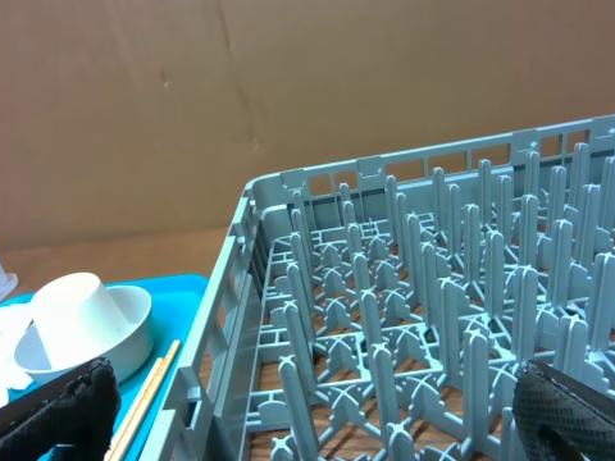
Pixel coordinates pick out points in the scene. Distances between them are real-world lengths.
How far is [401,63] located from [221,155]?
0.932 feet

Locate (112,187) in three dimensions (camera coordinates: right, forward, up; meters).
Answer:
(-0.311, 0.664, 0.069)

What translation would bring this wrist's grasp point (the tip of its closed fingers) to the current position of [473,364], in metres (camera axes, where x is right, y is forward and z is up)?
(0.094, 0.141, -0.042)

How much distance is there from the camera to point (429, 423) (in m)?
0.280

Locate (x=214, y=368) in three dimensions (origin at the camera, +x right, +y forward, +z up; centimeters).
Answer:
(-6.2, 28.0, -9.3)

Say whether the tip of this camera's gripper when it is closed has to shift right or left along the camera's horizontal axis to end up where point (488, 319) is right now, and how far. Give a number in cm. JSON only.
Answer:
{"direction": "right", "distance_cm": 15.1}

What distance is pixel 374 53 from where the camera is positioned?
534 mm

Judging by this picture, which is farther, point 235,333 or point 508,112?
point 508,112

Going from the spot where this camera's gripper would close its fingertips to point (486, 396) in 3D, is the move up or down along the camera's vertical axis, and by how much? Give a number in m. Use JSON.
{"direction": "down", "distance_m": 0.064}

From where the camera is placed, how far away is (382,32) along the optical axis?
20.58 inches

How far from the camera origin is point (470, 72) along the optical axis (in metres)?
0.532

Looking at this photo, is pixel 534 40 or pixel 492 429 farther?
pixel 534 40

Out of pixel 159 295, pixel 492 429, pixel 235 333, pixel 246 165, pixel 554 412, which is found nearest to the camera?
pixel 554 412

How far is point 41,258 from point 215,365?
0.556 meters

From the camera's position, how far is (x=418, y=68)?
1.760 feet

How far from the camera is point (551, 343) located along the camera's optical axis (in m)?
0.307

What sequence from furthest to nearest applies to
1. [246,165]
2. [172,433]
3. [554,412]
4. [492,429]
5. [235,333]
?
[246,165], [235,333], [492,429], [172,433], [554,412]

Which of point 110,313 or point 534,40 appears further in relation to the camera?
point 534,40

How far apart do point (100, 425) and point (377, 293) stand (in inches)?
13.94

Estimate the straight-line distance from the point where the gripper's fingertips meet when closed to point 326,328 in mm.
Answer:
292

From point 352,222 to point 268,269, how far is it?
123 mm

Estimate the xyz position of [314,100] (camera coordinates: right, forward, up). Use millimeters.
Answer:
(10, 568, 178)

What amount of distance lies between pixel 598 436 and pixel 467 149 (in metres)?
0.460

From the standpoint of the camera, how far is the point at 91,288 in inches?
14.39

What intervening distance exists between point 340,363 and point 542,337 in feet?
0.511

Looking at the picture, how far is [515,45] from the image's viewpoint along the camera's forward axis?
1.680ft

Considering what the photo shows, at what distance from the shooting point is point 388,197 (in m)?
0.507
